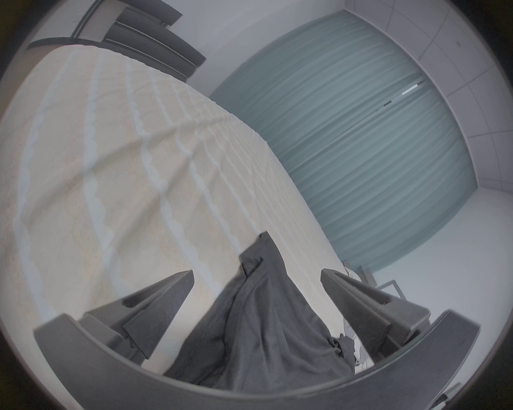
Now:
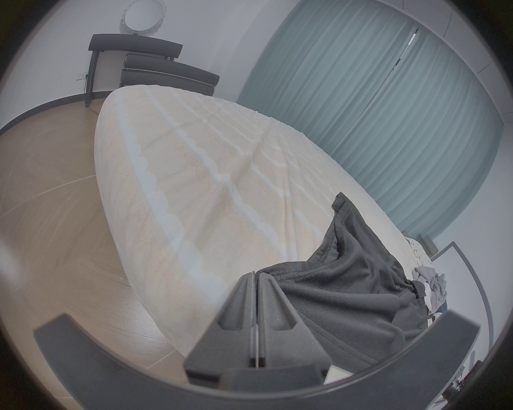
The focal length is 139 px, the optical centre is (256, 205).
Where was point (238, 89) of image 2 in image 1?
[219, 79]
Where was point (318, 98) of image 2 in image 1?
[296, 111]
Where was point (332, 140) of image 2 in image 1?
[296, 156]
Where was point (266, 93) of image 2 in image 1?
[246, 91]
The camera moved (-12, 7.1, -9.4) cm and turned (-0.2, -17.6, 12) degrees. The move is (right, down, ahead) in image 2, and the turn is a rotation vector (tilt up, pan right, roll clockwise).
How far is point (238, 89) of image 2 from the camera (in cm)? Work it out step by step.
In image 1: (219, 79)
Lens distortion: too large to triangulate
Depth ≈ 177.6 cm
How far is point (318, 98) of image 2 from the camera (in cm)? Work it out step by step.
In image 1: (296, 111)
Lens distortion: too large to triangulate
Depth ≈ 129.7 cm
